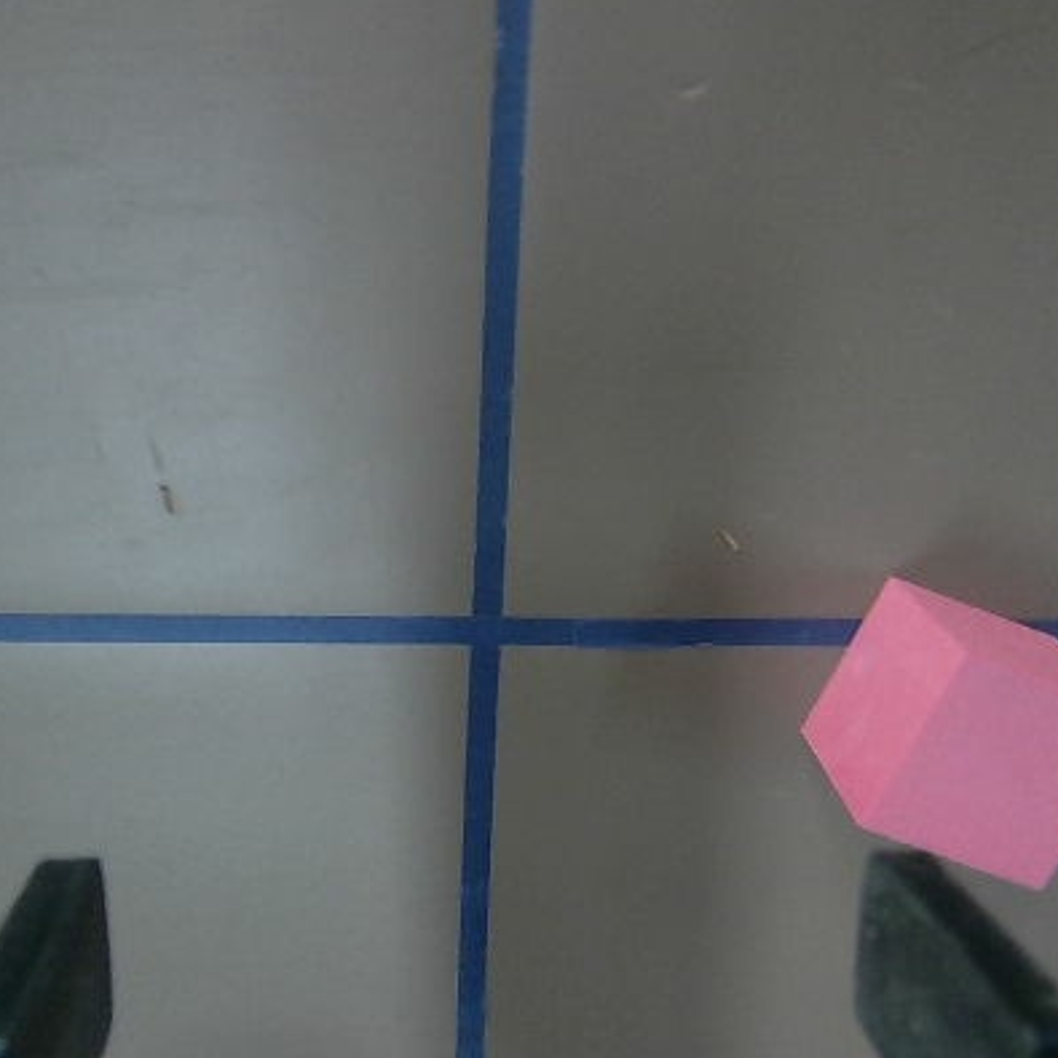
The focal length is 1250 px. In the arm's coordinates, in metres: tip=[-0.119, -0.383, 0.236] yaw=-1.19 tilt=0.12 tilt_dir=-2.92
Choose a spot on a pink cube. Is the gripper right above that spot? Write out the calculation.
Pink cube: pixel (968, 735)
Going straight down, the gripper lands at: (459, 456)
Gap right in the image: about 0.140 m
Gap up in the image: about -0.066 m
Image right, in the arm's axes = (cos(yaw), sin(yaw)) = (cos(-1.19), sin(-1.19)) = (0.372, -0.928)
Image up, in the arm's axes = (-sin(yaw), cos(yaw)) = (0.928, 0.372)
Move = gap right * image right + gap up * image up = 0.140 * (0.372, -0.928) + (-0.066) * (0.928, 0.372) = (-0.009, -0.154) m
Goal = tip + move = (-0.119, -0.383) + (-0.009, -0.154) = (-0.128, -0.537) m
Distance to move = sqrt((-0.009)^2 + (-0.154)^2) = 0.154 m
Lined up (within 0.02 m)? 0.154 >= 0.02, so no
